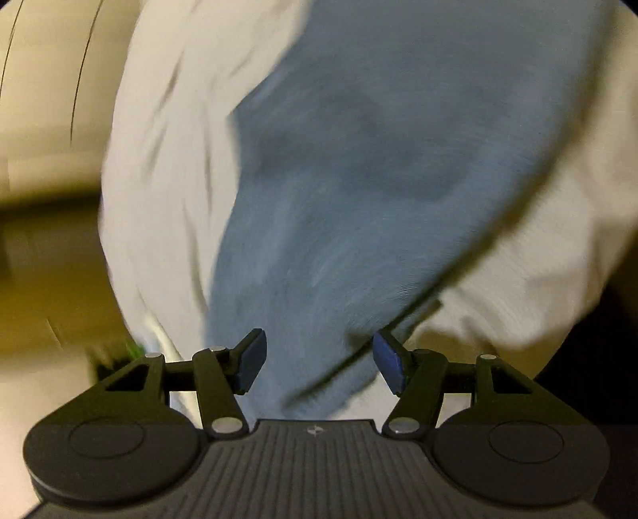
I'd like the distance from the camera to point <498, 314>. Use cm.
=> 16.4 cm
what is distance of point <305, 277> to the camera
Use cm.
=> 26.1 cm
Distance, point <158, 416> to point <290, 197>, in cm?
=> 22.7 cm
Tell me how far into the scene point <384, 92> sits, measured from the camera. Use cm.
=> 17.9 cm
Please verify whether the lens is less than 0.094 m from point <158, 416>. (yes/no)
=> yes
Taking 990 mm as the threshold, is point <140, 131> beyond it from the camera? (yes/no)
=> no
